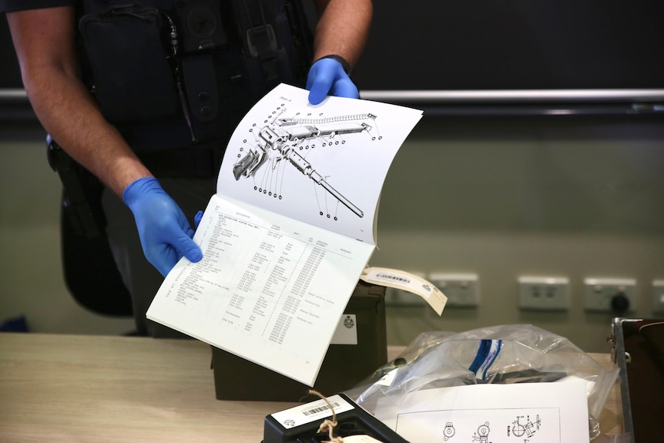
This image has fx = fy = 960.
1. Is the vest pouch @ (132,65)'s width bigger than 0.2 m?
(1) Yes
(2) No
(2)
2. To pick up the open booklet @ (286,229), how wide is it across?
(1) 0.12 m
(2) 0.06 m
(3) 0.23 m
(4) 0.47 m
(3)
3. Longest side of the open booklet @ (286,229) — how long?
(1) 0.85 m
(2) 0.40 m
(2)
4. Tell me how long the paper tag with string @ (407,285) is, end to end.
(1) 0.08 m
(2) 0.14 m
(2)
